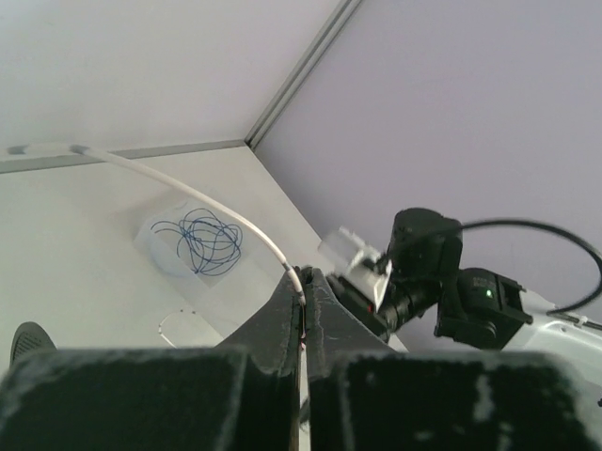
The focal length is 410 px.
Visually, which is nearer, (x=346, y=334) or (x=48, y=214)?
(x=346, y=334)

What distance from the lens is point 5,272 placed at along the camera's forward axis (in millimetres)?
505

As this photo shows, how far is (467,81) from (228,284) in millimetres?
576

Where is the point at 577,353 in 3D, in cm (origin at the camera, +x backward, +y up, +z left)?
(-39.4, -12.8, -27.6)

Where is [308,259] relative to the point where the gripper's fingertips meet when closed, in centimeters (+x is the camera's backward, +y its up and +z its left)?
(-72.0, -5.6, -1.4)

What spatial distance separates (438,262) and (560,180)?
1.524ft

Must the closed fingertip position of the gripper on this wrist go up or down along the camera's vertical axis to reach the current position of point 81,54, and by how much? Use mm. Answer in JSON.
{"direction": "up", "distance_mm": 247}

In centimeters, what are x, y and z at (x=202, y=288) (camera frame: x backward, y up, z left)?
(-62.4, -9.8, 15.1)

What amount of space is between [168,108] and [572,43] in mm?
700

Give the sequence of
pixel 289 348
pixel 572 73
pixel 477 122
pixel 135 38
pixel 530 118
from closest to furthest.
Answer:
pixel 289 348, pixel 135 38, pixel 572 73, pixel 530 118, pixel 477 122

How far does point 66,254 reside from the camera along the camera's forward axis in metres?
0.56

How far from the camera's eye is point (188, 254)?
67.9 cm

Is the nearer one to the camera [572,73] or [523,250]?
[572,73]

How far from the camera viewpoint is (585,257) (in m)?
0.71

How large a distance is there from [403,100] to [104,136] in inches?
22.47

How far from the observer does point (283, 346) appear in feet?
0.25

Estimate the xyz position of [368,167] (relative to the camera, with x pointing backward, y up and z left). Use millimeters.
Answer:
(-897, 129, -150)

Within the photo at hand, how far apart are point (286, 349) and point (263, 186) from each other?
0.87 meters

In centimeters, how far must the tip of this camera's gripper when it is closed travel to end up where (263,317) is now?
5.4

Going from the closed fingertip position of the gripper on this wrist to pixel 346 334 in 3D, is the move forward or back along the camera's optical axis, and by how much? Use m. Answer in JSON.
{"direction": "back", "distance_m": 0.065}

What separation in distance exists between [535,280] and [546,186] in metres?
0.18

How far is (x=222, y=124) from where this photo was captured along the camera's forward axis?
91.1 cm

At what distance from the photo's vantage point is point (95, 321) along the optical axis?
532 mm

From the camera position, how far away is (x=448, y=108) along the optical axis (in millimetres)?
777

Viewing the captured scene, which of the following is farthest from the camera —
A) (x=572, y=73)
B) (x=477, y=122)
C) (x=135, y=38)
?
(x=477, y=122)

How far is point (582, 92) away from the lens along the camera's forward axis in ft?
2.15

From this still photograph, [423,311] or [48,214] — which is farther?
[48,214]
